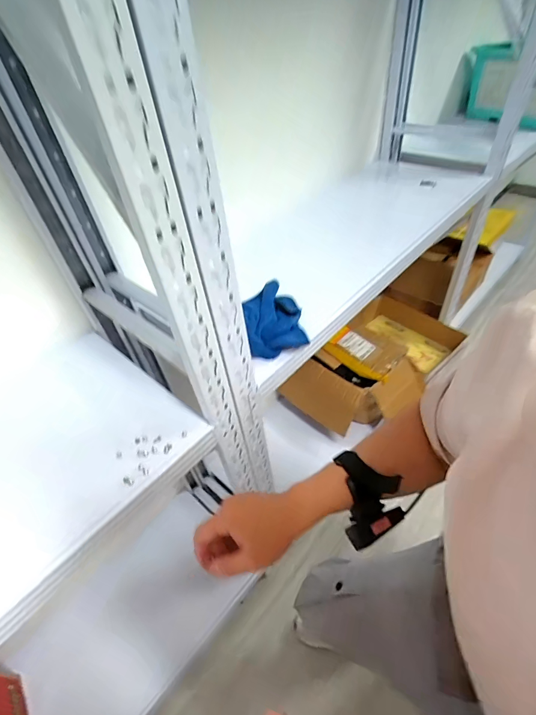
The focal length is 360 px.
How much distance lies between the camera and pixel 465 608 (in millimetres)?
286

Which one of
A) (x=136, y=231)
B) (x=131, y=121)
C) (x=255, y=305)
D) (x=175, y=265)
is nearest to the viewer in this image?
(x=131, y=121)

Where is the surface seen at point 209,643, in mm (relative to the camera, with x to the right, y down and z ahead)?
(-187, 911, 1140)

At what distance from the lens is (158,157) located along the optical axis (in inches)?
12.77

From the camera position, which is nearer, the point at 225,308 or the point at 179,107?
the point at 179,107

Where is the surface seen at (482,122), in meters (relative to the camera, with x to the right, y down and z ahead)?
(0.856, -0.938, 1.428)

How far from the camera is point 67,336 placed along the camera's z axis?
0.742m

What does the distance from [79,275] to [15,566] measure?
0.582m

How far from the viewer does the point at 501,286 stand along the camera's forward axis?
211.4cm

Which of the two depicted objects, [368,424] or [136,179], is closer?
[136,179]

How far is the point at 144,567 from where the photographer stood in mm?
1222

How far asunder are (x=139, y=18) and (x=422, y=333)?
5.560 feet

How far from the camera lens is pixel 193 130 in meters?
0.339

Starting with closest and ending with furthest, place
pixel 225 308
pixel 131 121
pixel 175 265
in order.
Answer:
1. pixel 131 121
2. pixel 175 265
3. pixel 225 308

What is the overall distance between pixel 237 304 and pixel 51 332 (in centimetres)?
47.1

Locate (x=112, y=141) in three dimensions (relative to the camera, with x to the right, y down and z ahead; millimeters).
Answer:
(-127, -176, 292)

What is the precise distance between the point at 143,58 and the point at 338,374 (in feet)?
3.913

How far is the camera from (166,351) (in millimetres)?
565

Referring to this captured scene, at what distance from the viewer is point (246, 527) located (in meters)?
0.405

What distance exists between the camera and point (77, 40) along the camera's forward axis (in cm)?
24.8

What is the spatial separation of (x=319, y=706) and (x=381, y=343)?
1.189 metres

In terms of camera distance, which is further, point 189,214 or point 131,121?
point 189,214

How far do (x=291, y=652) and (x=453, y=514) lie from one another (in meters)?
1.198
